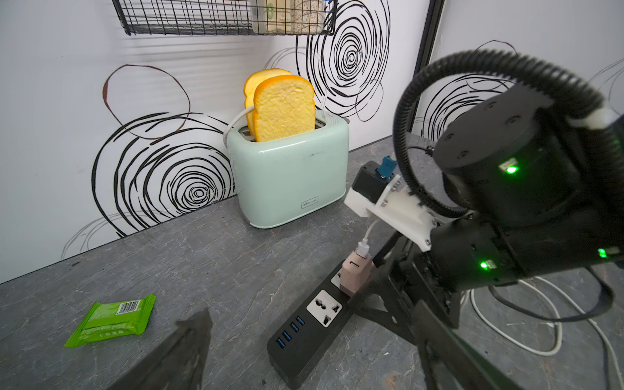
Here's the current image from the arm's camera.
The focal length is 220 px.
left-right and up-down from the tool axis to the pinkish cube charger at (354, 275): Right by 5.2 cm, down by 10.7 cm.
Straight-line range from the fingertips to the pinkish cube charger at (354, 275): 17.6 cm.
